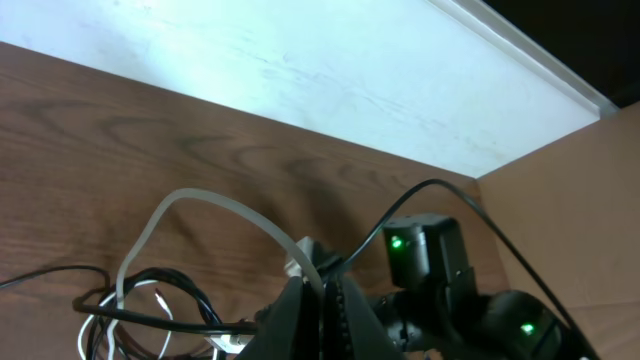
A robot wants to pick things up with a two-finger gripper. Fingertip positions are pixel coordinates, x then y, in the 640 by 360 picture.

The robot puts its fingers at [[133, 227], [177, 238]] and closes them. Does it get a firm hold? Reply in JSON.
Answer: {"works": false, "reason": "slips"}

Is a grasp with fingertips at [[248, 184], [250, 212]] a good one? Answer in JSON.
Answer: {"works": false, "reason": "finger_hits_object"}

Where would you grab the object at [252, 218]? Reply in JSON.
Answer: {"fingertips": [[210, 188], [211, 213]]}

